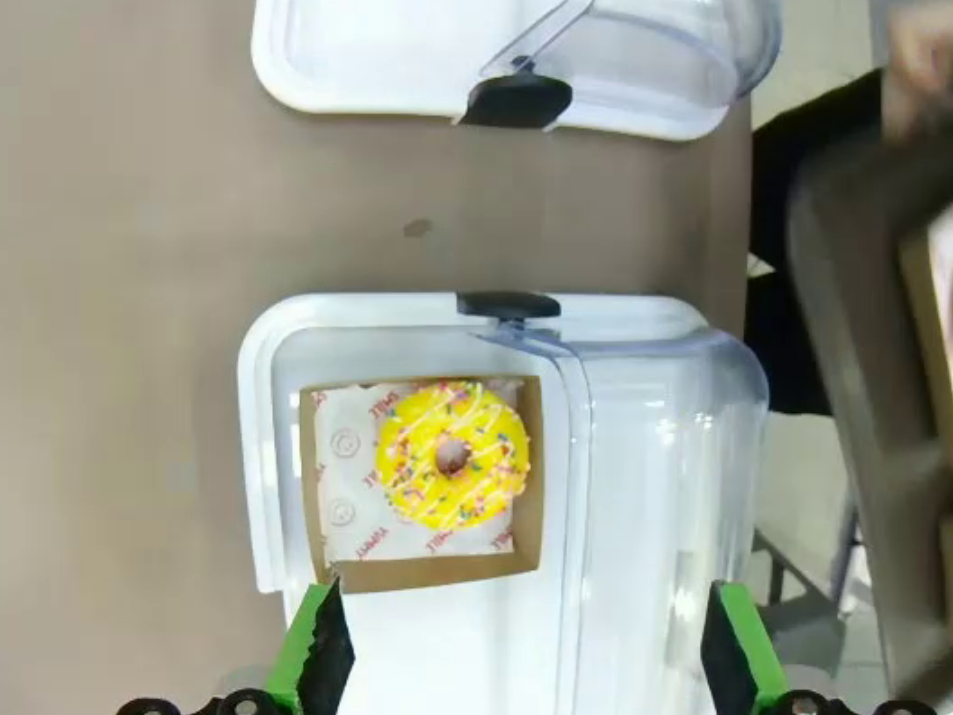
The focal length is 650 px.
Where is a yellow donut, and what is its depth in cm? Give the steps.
Pixel: (453, 445)
Edge pixels: (381, 479), (524, 431)
Size in the image = √((524 − 381)² + (479 − 431)²) = 151 px
Real size ≈ 8.9 cm
Distance from the camera = focal length × real size / size in the image = 650 × 8.9 / 151 = 38.3 cm
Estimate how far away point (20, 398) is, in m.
0.33
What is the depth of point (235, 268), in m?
0.36
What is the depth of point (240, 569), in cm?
39.5
